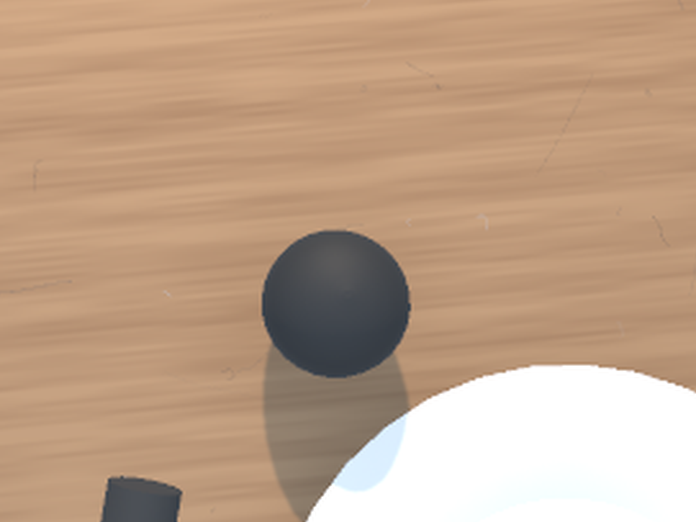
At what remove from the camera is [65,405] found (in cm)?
55.8

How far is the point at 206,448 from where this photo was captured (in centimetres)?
56.5

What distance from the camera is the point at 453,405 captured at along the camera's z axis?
56.8cm

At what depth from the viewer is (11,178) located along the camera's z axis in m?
0.567

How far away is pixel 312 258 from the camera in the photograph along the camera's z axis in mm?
535

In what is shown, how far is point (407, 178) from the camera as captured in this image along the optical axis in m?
0.593
